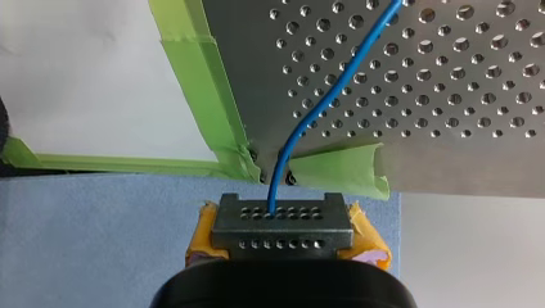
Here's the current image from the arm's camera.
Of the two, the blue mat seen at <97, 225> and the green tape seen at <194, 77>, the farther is the blue mat.
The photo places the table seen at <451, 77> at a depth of 25.3 cm.
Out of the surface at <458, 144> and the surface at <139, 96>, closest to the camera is the surface at <458, 144>.
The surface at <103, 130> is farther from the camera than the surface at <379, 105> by 11.0 cm.
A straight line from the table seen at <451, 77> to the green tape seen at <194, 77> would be 18.7 cm long.
